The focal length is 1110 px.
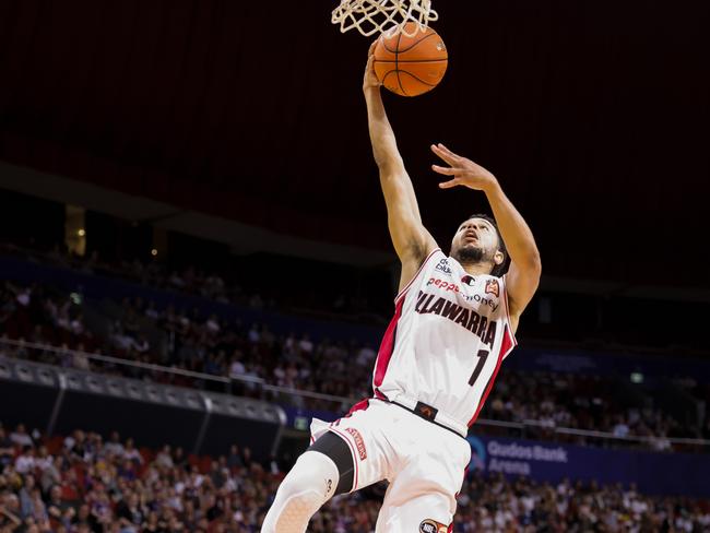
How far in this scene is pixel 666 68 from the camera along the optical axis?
3175cm

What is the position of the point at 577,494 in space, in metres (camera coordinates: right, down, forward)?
(5.57, 5.71, 27.86)

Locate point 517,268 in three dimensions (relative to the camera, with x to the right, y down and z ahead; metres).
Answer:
(0.91, 0.01, 6.24)

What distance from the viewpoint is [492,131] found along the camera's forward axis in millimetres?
32875

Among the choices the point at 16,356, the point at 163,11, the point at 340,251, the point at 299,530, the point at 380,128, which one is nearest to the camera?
the point at 299,530

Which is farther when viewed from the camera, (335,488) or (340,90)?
(340,90)

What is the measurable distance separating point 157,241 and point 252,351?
6844 mm

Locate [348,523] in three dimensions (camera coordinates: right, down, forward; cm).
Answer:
(-12, 495, 2138)

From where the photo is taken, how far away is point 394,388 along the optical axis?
19.7ft

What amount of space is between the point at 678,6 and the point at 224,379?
52.2 feet

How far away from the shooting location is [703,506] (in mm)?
28984

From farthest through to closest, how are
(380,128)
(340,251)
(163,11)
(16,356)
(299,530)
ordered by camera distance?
(340,251) → (163,11) → (16,356) → (380,128) → (299,530)

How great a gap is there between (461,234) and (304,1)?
79.7 ft

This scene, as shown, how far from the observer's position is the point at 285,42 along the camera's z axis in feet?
99.5

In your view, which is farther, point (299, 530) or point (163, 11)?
point (163, 11)

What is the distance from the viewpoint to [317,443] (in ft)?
18.8

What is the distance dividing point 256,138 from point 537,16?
342 inches

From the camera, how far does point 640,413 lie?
108 feet

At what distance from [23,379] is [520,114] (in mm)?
16944

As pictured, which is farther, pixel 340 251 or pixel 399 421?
pixel 340 251

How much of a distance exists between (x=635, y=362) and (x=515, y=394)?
5695 millimetres

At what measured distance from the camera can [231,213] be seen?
3350 centimetres

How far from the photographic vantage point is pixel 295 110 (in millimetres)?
31875
